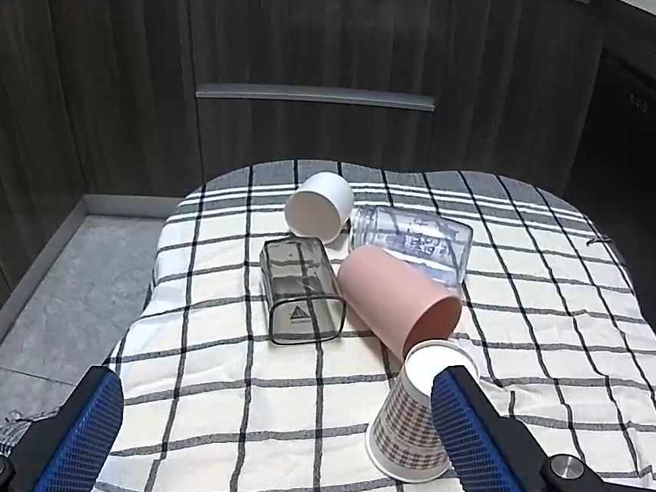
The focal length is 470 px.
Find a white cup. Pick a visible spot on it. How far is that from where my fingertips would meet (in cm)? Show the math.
Where the fingertips would meet: at (275, 370), depth ≈ 13.1 cm
White cup: at (319, 204), depth ≈ 51.4 cm
Forward = object depth - fingertip depth = 51.4 - 13.1 = 38.3 cm
Right of the fingertips ≈ 4.7 cm
Down from the fingertips ≈ -8.1 cm
Total distance = sqrt(forward^2 + right^2 + down^2) = sqrt(38.3^2 + 4.7^2 + (-8.1)^2) = 39.4 cm
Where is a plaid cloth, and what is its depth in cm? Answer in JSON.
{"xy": [268, 464], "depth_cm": 33.0}
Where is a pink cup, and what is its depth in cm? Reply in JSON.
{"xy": [394, 299], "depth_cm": 38.8}
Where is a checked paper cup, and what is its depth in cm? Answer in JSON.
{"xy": [406, 422], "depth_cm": 29.0}
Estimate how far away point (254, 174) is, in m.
0.674
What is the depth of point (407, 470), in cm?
30.9
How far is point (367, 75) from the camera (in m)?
1.061
